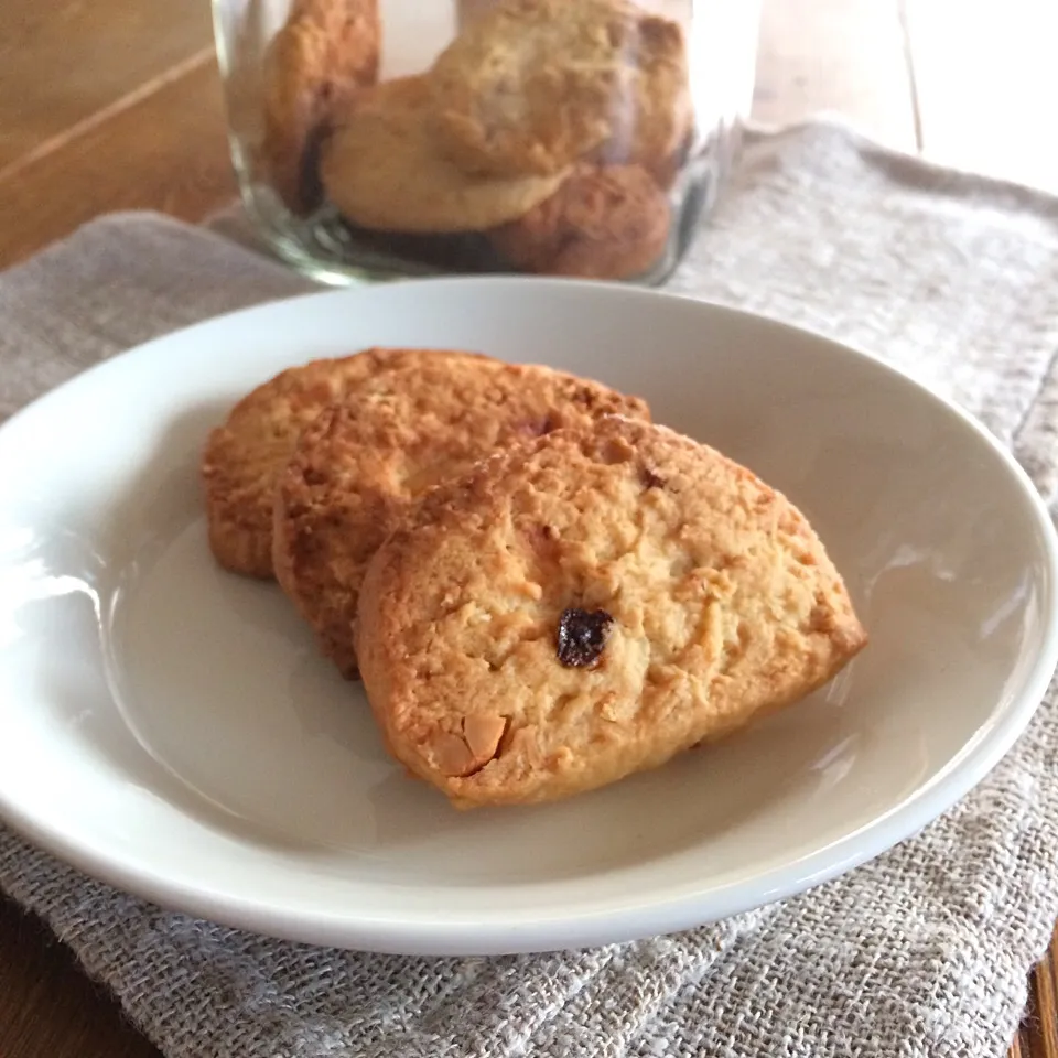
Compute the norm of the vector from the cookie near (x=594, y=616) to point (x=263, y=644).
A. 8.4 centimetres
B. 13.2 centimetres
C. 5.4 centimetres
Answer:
C
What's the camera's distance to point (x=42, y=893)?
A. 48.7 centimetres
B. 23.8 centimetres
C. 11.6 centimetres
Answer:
B
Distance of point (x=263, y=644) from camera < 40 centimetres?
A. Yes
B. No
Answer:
A
